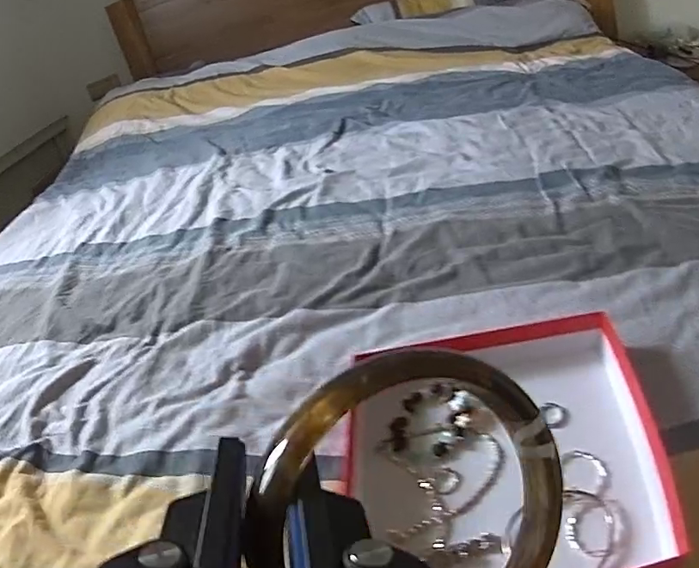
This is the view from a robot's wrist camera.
the spot at pixel (10, 52) distance from lens: 1.71 m
camera proximity the spot at pixel (156, 334) vs the spot at pixel (78, 16): the spot at pixel (156, 334)
distance between the spot at pixel (10, 52) and the spot at pixel (156, 334): 1.94 m
the spot at pixel (18, 210) distance to camera: 1.77 m
sensor-to-spot at pixel (186, 109) distance: 1.46 m
